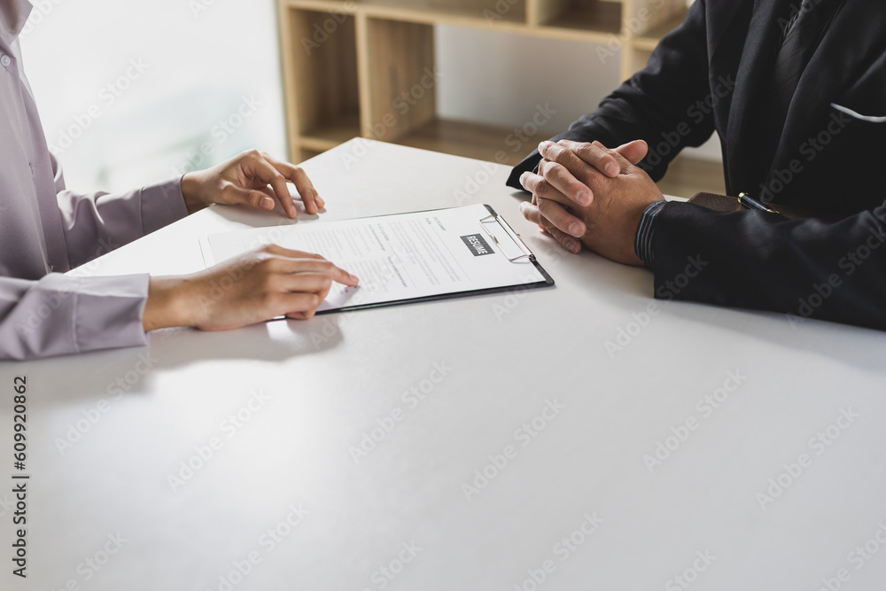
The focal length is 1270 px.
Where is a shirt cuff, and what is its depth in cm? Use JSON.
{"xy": [647, 234], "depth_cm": 107.2}
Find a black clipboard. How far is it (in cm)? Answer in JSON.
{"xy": [485, 225], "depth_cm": 116.5}
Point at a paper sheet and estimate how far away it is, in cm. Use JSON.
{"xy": [398, 252], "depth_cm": 111.1}
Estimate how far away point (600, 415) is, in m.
0.91
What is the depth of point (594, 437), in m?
0.89
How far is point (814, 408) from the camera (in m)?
0.91
